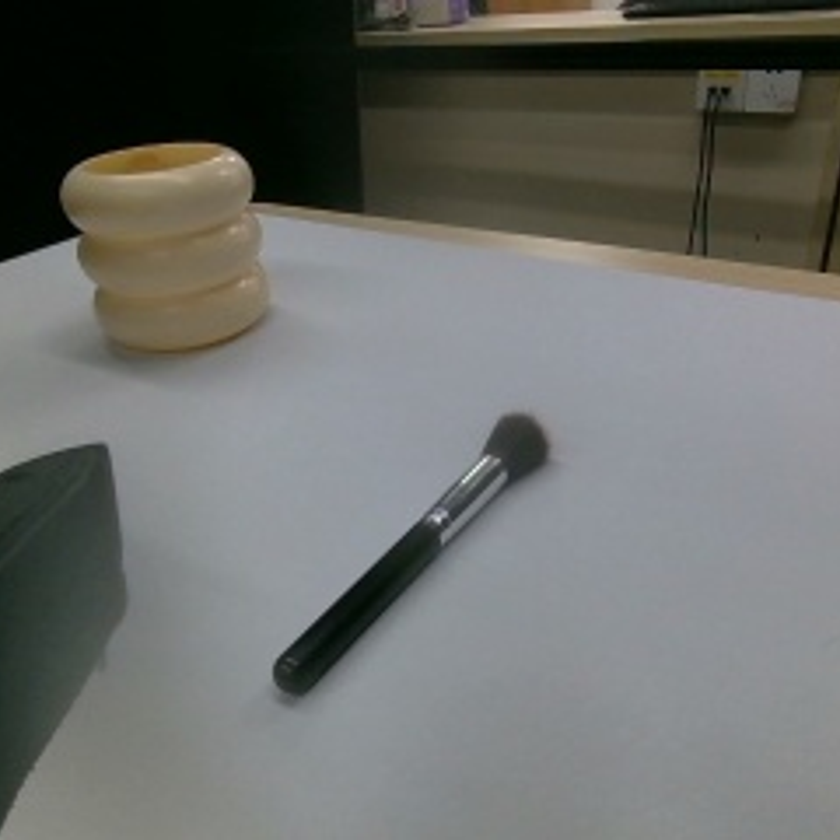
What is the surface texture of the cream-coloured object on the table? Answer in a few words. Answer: Smooth and glossy, with bulging rings
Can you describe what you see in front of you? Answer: A makeup-style brush with a black handle and a silver collar lies on a white tabletop. Behind it to the left stands a glossy cream-coloured container, and a dark gripper part shows at the left edge. In the background there is a shelf and a wall socket with black cables.
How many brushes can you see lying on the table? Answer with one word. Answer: One
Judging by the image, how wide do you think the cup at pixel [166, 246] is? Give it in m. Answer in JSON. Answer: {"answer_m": 0.097}
